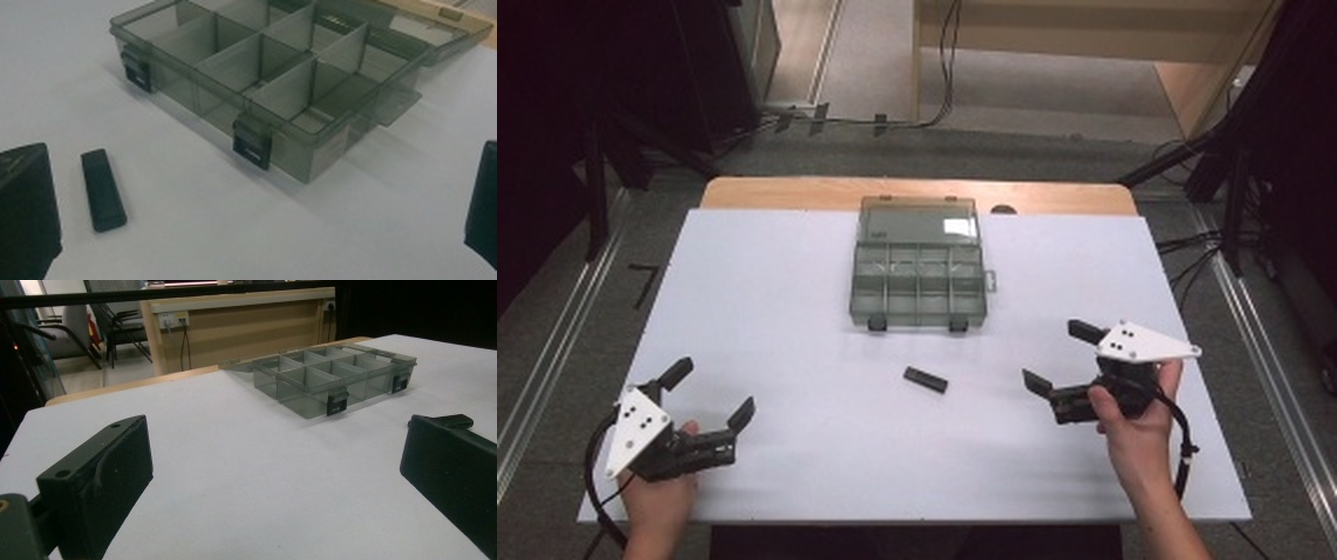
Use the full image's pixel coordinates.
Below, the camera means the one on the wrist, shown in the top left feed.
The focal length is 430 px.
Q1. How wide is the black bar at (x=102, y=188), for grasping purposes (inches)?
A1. Best guess: 0.7in.

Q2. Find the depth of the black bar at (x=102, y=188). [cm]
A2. It's roughly 24.4cm from the lens.

